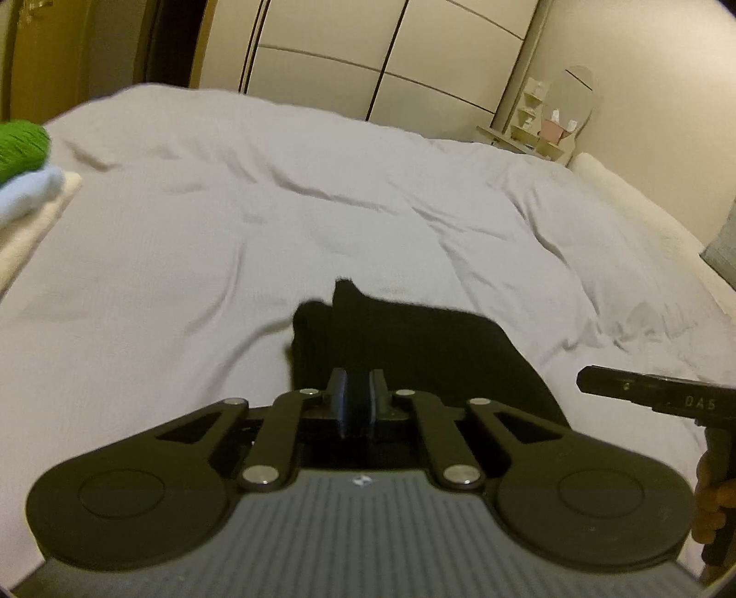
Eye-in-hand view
Euclidean the grey bed cover near (x=229, y=221)–pixel (x=520, y=456): 37.9cm
point-to-point distance the wardrobe near (x=391, y=74)–pixel (x=386, y=63): 8.0cm
nearer item, the grey bed cover near (x=229, y=221) vs the wardrobe near (x=391, y=74): the grey bed cover
farthest of pixel (x=386, y=63) and pixel (x=520, y=456): pixel (x=386, y=63)
measured distance pixel (x=180, y=454) to pixel (x=507, y=232): 72.0cm
foreground pick, pixel (x=297, y=17) vs pixel (x=175, y=304): pixel (x=175, y=304)
farther of pixel (x=507, y=232) and pixel (x=180, y=454): pixel (x=507, y=232)
